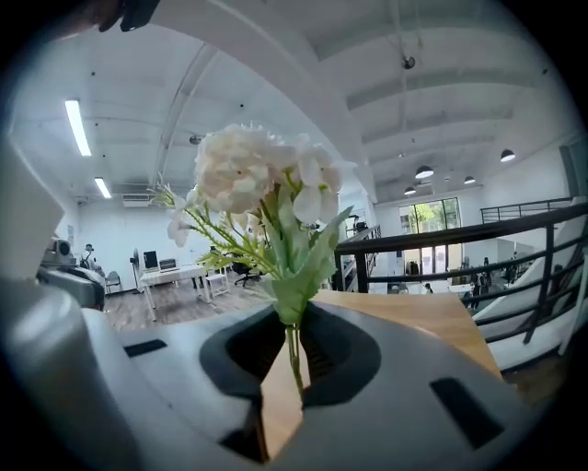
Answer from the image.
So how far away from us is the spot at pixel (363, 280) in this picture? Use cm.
76.8 cm.
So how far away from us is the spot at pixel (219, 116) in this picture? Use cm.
205.8 cm.
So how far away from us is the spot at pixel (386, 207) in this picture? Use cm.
543.7 cm.
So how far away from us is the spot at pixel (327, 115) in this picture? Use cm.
106.5 cm.
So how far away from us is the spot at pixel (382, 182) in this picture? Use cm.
540.5 cm.
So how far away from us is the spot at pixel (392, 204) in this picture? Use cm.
526.8 cm.
